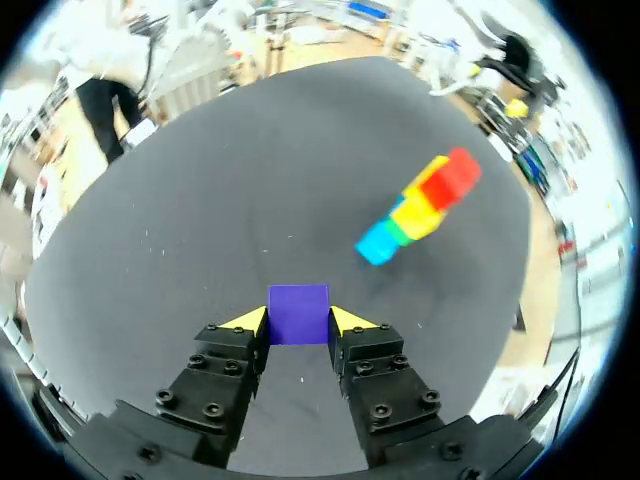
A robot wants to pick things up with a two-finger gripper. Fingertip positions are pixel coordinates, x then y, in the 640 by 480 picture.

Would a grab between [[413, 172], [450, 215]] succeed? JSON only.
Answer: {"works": true}

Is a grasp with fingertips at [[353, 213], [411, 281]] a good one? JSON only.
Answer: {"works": false, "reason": "misses"}

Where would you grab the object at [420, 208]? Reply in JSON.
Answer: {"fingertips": [[410, 169], [455, 216]]}

